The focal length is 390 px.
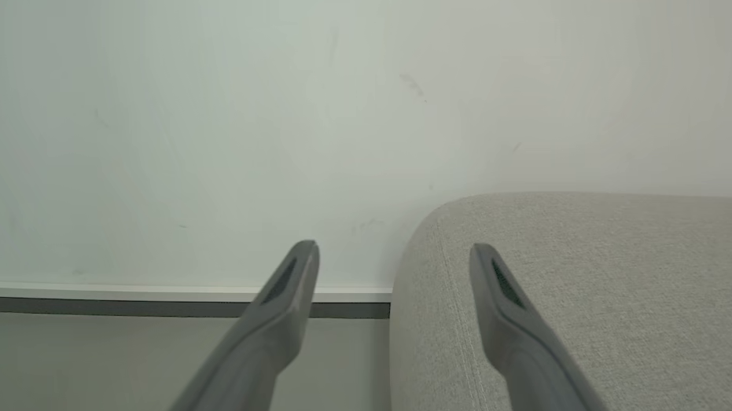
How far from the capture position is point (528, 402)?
6.5 cm

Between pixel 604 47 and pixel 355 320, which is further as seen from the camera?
pixel 355 320

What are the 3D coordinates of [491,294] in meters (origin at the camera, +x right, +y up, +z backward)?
(0.028, -0.020, -0.083)

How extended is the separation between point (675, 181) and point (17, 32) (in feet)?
3.148

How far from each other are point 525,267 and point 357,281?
16.33 inches

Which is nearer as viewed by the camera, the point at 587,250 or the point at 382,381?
the point at 587,250

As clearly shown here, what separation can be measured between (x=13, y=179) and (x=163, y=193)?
8.87 inches

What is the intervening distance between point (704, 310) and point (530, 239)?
14.1 centimetres

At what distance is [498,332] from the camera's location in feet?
0.257

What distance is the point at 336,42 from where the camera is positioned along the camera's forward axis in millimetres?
500

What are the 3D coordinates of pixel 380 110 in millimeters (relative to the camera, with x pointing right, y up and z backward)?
(19, 132, -540)

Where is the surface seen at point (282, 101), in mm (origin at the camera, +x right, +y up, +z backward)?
(-113, 140, -538)

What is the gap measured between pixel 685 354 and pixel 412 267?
0.818 feet

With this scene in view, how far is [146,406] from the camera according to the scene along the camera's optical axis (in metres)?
0.571

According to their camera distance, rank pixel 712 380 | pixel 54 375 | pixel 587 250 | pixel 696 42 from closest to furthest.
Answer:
pixel 712 380 < pixel 587 250 < pixel 696 42 < pixel 54 375

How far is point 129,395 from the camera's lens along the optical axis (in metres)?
0.587

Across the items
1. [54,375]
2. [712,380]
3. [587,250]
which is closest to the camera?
[712,380]

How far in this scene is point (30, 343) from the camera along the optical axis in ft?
2.193

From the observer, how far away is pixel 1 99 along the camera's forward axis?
544 mm

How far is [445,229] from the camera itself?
404mm

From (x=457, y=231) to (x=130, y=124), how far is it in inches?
18.74

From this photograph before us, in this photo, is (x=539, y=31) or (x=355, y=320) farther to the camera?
(x=355, y=320)

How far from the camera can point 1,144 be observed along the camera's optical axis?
0.576 metres
